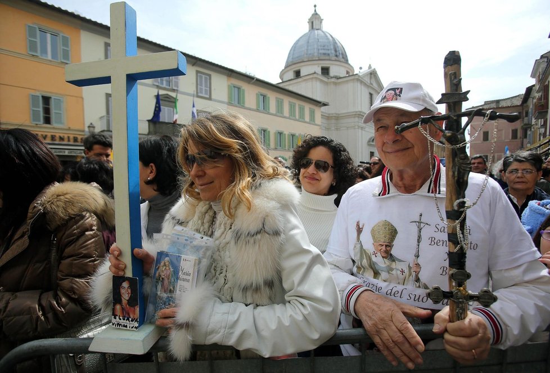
Would you say the white baseball cap at (402, 99) or the metal crucifix figure at (456, 188) is farther from the camera?
white baseball cap

Say whether the black sunglasses at (203, 158) is located less than 2000 mm from the camera that shot this.
Yep.

How far away does the religious prayer card at (170, 281) sit from the point where this was shot (millimeters)? Digits only.
970

Which one's further back, pixel (316, 320) or pixel (396, 245)?
pixel (396, 245)

